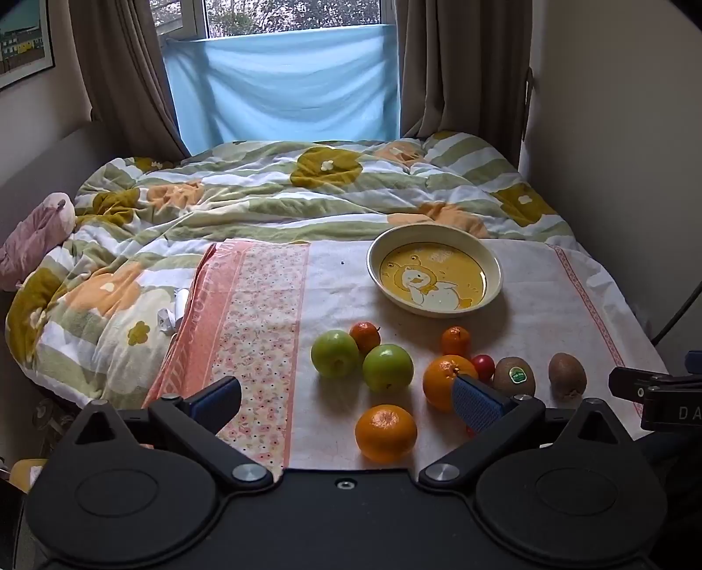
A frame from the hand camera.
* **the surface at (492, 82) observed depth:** 1.126 m.
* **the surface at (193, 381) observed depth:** 0.369 m.
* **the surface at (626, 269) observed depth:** 0.770 m.
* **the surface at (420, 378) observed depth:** 0.366 m.
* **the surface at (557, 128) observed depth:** 1.001 m.
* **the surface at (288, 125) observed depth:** 1.475 m.
